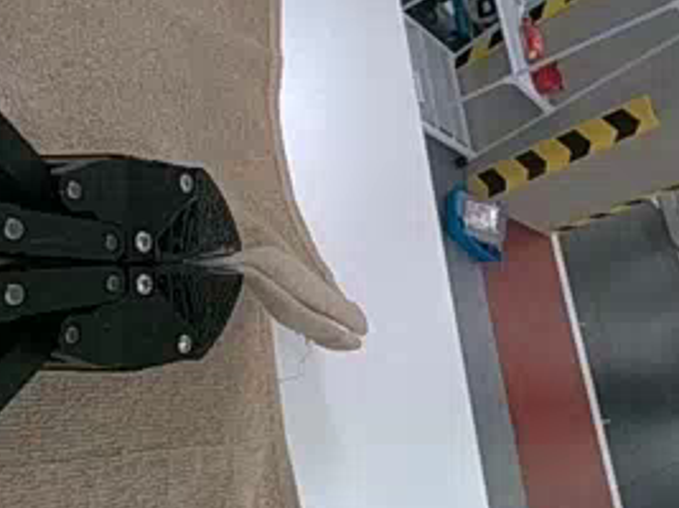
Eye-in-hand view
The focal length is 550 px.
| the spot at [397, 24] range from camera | 54 cm. |
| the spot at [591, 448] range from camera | 252 cm. |
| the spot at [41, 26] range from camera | 27 cm. |
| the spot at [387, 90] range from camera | 49 cm. |
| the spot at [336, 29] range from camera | 46 cm. |
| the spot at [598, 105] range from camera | 195 cm. |
